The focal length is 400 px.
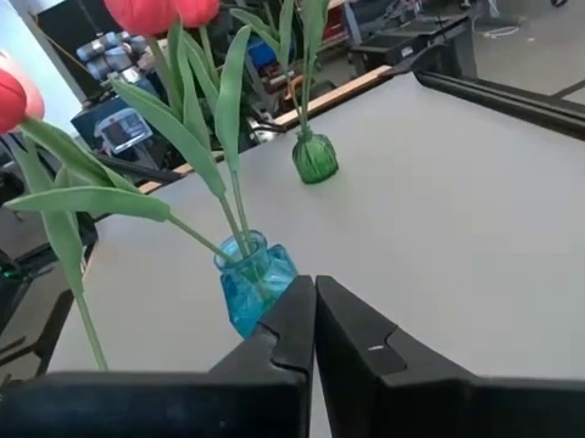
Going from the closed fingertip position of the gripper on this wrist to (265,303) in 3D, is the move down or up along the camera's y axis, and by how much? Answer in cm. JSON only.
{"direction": "down", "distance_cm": 4.7}

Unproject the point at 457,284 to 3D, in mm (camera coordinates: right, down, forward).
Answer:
(151, 60, 365)

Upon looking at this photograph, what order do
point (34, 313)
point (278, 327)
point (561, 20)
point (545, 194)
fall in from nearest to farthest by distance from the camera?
point (278, 327) < point (545, 194) < point (34, 313) < point (561, 20)

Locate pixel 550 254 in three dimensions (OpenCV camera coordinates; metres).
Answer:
(0.227, 0.032, 0.352)

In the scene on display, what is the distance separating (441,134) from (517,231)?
237 millimetres

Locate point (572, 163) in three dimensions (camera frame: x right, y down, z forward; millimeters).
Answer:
(302, -60, 433)

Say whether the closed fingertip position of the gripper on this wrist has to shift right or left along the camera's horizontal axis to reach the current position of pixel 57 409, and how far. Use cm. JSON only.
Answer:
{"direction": "left", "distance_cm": 2.8}

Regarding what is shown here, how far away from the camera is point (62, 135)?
0.211m

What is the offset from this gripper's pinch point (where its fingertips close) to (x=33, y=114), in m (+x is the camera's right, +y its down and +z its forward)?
(-0.140, -0.073, 0.087)

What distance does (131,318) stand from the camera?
0.514 meters

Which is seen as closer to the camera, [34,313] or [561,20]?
[34,313]

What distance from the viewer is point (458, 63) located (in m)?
2.276

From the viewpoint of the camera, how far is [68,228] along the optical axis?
0.231 metres

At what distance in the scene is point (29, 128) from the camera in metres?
0.192

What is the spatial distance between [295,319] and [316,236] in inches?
16.86

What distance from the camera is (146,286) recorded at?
560 mm

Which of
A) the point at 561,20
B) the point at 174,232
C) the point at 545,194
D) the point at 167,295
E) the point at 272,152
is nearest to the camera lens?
the point at 545,194

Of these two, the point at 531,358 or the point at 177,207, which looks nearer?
the point at 531,358

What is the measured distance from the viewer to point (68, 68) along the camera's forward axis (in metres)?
4.282

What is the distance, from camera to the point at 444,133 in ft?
1.906

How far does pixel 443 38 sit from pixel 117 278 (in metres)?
2.157

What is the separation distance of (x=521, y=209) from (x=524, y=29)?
3.378 meters

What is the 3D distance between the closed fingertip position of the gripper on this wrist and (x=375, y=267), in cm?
32.5

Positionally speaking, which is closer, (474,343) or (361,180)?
(474,343)

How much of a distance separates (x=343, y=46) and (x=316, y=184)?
168.93 inches

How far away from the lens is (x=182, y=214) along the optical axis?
69.7 cm

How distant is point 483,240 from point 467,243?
0.015 m
